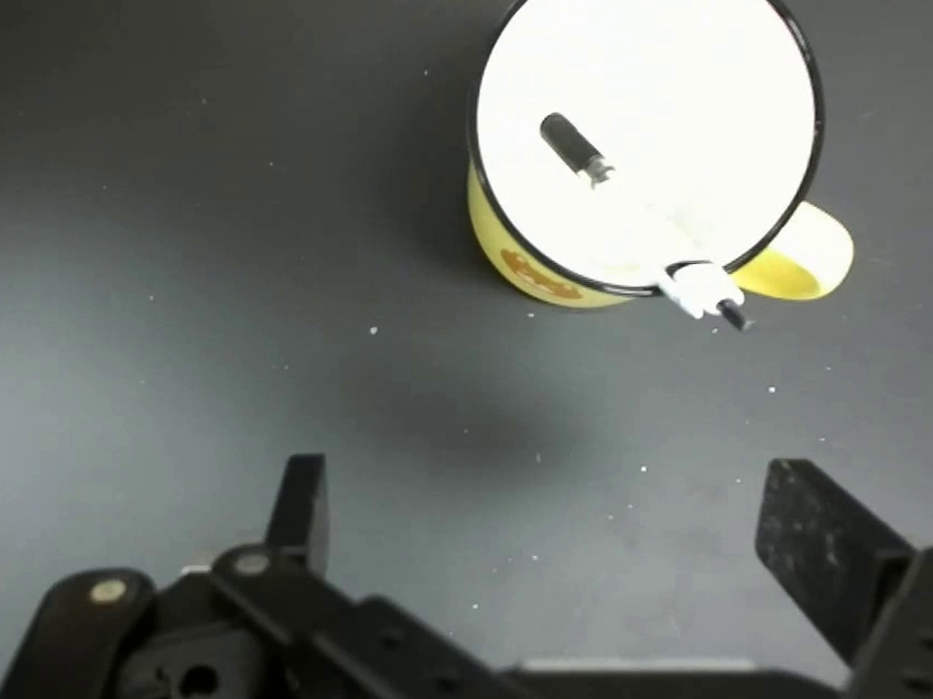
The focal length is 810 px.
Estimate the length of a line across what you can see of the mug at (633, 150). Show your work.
Physical size: about 9.0 cm
Opposite edges: (470, 150), (818, 150)
Size in the image = 818 - 470 = 348 px
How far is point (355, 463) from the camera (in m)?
0.307
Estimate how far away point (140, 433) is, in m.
0.309
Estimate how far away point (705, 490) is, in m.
0.303
